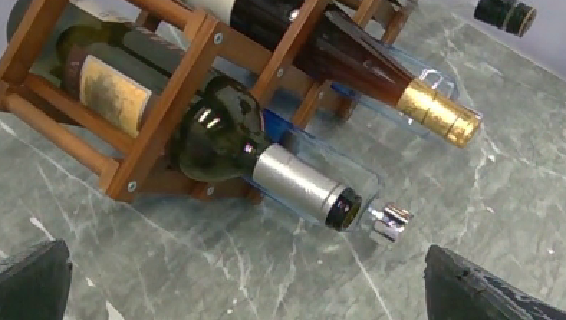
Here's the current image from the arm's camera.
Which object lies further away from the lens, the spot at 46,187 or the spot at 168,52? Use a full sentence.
Out of the spot at 46,187 and the spot at 168,52, the one further from the camera is the spot at 46,187.
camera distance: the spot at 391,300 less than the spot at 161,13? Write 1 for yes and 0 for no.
0
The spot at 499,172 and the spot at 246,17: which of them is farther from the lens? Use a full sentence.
Measured from the camera, the farther of the spot at 499,172 and the spot at 246,17 is the spot at 499,172.
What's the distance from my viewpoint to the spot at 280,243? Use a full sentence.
The image puts the spot at 280,243 at a depth of 55.4 cm.
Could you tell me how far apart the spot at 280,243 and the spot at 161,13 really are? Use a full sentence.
As the crow flies, the spot at 280,243 to the spot at 161,13 is 24.9 cm.
